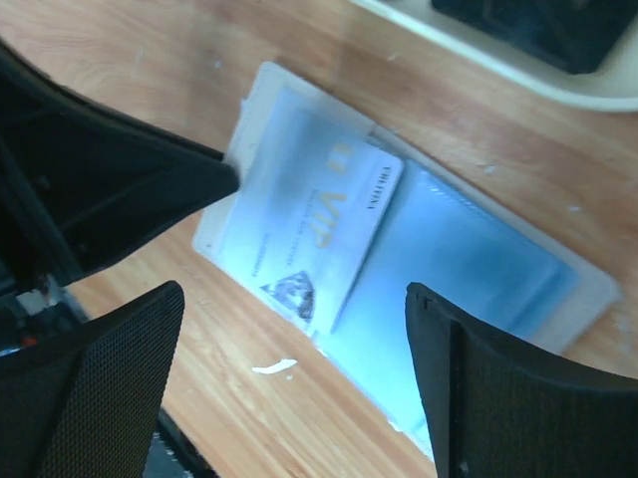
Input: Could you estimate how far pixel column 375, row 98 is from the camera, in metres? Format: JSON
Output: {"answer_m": 0.170}
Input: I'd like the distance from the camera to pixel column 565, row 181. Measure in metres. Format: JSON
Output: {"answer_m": 0.138}
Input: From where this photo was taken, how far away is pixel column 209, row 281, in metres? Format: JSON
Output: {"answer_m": 0.252}
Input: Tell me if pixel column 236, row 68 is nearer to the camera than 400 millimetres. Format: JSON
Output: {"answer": true}
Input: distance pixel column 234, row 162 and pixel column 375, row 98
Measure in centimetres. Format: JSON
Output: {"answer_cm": 7.3}
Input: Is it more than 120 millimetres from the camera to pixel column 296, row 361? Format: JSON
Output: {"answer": true}
